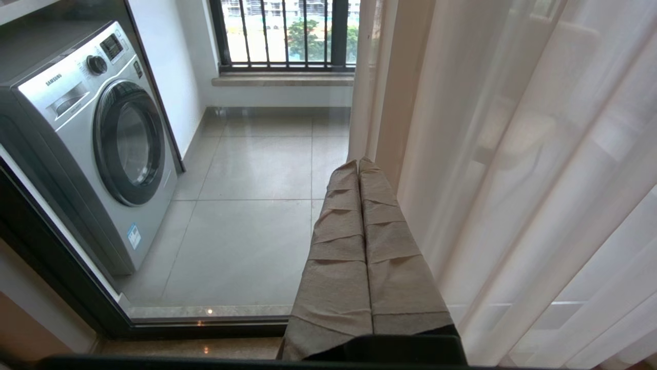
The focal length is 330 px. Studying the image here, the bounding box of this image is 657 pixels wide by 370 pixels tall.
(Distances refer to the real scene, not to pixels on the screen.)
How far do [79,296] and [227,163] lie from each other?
956 millimetres

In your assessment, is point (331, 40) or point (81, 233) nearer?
point (81, 233)

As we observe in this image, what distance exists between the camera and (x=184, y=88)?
1.730m

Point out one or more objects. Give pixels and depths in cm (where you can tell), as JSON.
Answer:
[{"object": "white sheer", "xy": [513, 180]}, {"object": "washing machine", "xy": [102, 139], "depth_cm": 103.5}]

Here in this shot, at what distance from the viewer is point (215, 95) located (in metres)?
2.016

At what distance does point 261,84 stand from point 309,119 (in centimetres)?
35.9

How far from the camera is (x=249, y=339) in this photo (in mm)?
1154

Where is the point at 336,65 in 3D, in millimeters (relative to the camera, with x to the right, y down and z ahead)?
(30, -791, 2063)

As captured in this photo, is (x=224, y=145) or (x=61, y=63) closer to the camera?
(x=61, y=63)

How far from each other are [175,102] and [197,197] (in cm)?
48.7

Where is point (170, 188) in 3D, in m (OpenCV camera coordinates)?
(-0.768, -0.014, 1.557)

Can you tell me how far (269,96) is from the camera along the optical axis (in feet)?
6.706

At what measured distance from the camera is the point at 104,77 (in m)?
1.059

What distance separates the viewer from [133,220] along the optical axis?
48.31 inches

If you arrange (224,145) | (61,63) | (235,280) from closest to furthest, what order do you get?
(61,63), (235,280), (224,145)

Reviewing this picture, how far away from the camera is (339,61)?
6.729ft

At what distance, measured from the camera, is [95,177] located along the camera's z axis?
102.3 cm

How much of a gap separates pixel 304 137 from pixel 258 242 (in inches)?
29.53
